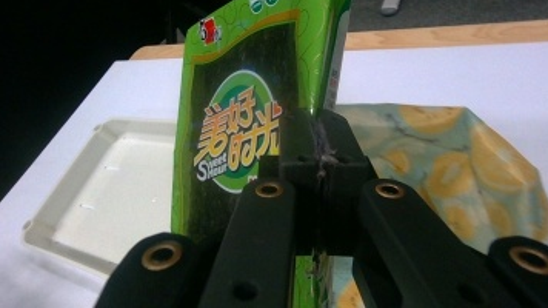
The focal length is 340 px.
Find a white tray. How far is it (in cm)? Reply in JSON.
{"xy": [105, 208], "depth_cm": 46.3}
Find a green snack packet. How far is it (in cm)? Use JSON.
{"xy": [263, 46], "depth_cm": 14.3}
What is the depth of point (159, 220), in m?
0.416
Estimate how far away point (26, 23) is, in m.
1.031
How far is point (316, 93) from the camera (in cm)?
11.0
